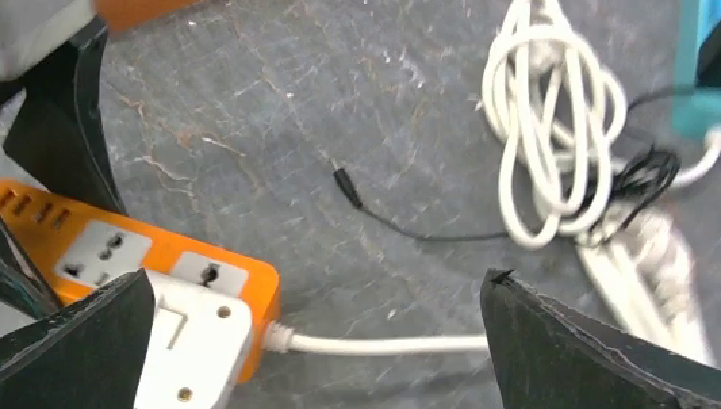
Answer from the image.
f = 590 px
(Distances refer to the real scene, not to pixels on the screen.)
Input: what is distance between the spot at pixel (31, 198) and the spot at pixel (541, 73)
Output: 0.309 m.
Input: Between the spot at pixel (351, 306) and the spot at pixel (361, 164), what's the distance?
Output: 0.095 m.
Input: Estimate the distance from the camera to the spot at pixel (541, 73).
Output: 0.386 m.
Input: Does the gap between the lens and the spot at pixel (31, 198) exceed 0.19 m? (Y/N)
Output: Y.
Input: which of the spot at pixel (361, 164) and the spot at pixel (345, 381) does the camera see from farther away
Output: The spot at pixel (361, 164).
